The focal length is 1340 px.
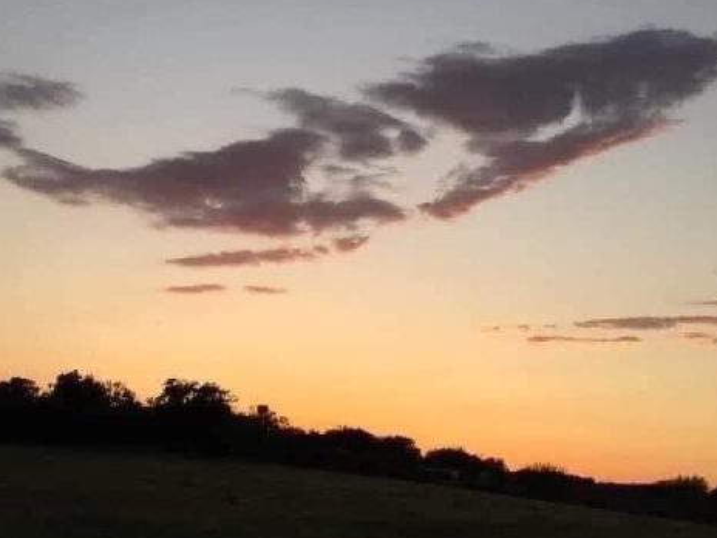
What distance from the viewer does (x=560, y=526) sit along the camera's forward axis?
44299 mm

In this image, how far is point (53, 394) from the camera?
239 ft

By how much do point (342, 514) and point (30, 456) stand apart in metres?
19.3

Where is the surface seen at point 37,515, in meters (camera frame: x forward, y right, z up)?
(34.35, -8.21, -6.31)

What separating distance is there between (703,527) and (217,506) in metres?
20.7

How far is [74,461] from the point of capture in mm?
54844

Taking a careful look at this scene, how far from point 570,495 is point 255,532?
1701 inches

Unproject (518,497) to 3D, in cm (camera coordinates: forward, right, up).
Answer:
(6223, 736, -1049)

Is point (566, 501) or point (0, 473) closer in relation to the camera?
point (0, 473)

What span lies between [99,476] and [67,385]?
28.1 meters

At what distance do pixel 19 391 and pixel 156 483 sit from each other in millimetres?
28247

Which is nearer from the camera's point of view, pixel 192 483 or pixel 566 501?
pixel 192 483

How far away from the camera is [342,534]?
3564 centimetres

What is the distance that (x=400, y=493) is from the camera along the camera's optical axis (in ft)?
171

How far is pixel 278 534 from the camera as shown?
3470cm

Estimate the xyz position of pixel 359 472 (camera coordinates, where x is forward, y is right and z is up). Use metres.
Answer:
(69.30, 0.03, -10.45)

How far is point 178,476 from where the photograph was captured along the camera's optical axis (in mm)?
50687

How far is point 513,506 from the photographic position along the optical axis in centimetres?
5199

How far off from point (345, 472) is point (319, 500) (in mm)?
21688

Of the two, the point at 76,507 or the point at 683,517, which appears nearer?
the point at 76,507

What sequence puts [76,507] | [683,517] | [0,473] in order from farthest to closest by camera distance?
[683,517], [0,473], [76,507]

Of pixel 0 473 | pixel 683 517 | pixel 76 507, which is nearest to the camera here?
pixel 76 507

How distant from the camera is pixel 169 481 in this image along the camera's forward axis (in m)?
48.2
